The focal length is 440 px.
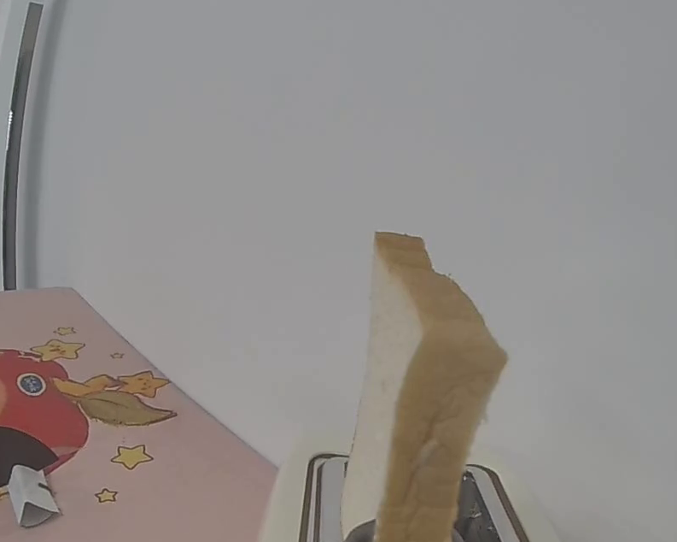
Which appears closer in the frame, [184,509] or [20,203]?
[184,509]

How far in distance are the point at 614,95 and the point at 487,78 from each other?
3.23 inches

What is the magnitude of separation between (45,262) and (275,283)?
954mm

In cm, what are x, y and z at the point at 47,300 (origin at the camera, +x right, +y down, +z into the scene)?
(-57.1, 5.1, 80.0)

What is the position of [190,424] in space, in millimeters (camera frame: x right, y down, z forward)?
(-172, 172, 484)

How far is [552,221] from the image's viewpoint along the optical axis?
23.8 cm

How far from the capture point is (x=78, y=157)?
840 mm

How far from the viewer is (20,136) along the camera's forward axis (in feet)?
4.684

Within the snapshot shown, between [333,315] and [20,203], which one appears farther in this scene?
[20,203]

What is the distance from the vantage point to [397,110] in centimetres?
31.1

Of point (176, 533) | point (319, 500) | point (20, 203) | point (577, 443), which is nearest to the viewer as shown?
point (319, 500)

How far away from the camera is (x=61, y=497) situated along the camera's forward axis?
33.6cm

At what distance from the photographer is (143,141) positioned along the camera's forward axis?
0.611 m

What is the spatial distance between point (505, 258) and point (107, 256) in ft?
2.210

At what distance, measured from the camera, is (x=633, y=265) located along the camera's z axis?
20.7 cm

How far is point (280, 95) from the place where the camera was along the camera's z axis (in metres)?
0.402

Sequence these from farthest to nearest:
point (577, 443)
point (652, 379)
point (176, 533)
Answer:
point (176, 533)
point (577, 443)
point (652, 379)

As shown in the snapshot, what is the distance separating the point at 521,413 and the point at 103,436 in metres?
0.417

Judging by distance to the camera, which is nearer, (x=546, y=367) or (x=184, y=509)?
(x=546, y=367)

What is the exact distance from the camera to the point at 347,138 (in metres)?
0.345

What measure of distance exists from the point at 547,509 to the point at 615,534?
0.048 m

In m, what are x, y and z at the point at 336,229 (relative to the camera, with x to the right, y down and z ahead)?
(-0.002, -0.033, 0.354)

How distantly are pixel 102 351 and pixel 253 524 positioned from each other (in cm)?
40.8
